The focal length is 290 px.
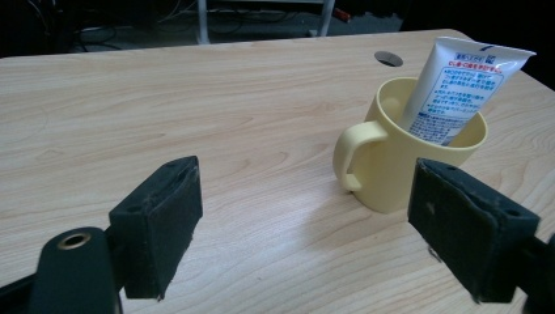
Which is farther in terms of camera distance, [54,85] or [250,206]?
[54,85]

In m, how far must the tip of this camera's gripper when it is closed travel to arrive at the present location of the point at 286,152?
0.193

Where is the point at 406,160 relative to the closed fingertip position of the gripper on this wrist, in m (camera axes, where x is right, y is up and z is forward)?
(0.085, 0.005, 0.095)

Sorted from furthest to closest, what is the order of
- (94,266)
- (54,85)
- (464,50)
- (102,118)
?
(54,85) → (102,118) → (464,50) → (94,266)

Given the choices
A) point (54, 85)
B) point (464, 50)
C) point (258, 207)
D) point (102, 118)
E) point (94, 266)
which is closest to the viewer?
point (94, 266)

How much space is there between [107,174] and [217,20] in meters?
1.817

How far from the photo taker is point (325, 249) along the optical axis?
0.788 feet

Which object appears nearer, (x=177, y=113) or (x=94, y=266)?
(x=94, y=266)

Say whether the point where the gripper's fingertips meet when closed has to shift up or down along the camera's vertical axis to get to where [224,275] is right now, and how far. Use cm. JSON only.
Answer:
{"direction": "down", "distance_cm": 8.3}

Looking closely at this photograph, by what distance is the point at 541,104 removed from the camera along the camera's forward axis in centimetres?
44.8

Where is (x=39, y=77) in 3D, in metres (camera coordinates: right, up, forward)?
(-0.277, 0.093, 0.328)

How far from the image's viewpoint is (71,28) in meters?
1.379

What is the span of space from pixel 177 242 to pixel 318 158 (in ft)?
0.789

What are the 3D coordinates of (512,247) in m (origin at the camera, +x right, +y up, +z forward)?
(0.053, -0.020, 0.064)

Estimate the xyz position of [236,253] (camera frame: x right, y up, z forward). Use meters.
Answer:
(-0.033, -0.077, 0.228)

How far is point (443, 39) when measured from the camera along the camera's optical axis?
166 millimetres

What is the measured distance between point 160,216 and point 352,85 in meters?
0.385

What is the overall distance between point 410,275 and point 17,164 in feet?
1.167

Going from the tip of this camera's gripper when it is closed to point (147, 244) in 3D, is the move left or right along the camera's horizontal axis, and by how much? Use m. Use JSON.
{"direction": "left", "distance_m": 0.040}

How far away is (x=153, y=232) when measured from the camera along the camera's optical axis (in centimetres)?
6.6

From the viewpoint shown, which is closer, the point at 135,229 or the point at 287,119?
the point at 135,229

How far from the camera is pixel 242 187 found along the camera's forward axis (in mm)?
269

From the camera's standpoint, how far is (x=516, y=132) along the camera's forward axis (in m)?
0.386

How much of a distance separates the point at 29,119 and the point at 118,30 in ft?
5.234

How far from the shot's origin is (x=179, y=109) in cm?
32.7

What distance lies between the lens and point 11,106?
0.294 metres

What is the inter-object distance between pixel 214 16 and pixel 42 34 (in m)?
0.949
